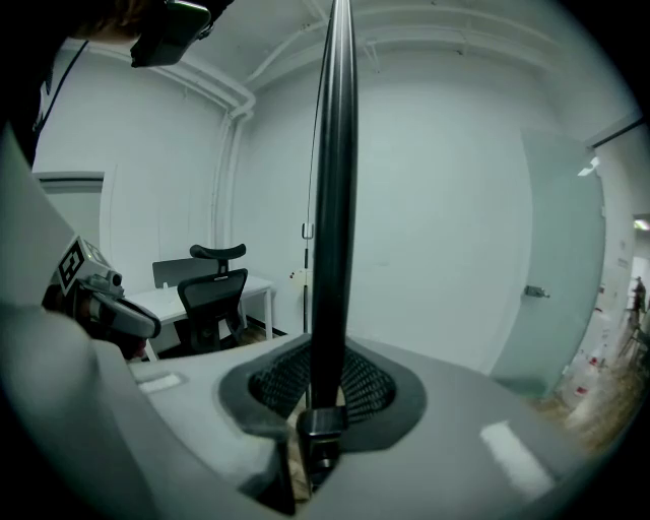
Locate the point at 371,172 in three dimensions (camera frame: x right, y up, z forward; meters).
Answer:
(0.385, 0.758, 1.164)

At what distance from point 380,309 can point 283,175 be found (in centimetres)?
165.4

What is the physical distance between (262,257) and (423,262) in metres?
1.646

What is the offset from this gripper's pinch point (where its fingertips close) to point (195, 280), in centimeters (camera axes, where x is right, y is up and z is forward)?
(-81.8, -6.8, 69.5)

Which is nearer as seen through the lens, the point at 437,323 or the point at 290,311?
the point at 437,323

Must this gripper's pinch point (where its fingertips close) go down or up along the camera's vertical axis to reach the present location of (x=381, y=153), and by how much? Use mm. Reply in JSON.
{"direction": "up", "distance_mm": 969}

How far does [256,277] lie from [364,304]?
1.289m

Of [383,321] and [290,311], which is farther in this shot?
[290,311]

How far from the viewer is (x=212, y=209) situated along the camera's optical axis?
151.6cm

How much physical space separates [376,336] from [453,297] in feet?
2.562

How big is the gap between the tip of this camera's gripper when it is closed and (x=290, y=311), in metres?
1.707

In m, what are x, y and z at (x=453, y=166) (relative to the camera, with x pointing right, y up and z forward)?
(1.034, 0.775, 0.909)

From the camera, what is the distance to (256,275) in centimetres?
180.8

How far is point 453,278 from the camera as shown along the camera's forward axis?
104.0 centimetres

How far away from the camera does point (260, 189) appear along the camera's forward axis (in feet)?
5.319

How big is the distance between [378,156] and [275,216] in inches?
45.87

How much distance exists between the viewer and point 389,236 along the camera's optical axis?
46.97 inches

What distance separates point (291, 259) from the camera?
158.0cm

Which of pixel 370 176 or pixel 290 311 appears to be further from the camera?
pixel 290 311

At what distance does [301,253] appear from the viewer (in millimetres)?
1528

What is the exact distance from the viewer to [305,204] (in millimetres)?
1439

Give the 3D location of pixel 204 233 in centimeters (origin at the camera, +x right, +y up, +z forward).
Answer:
(-139.9, 33.2, 149.6)

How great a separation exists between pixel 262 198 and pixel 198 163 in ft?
2.835

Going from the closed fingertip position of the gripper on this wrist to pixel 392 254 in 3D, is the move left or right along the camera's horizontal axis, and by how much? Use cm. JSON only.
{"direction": "right", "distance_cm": 55.7}

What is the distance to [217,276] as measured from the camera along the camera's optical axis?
914 millimetres
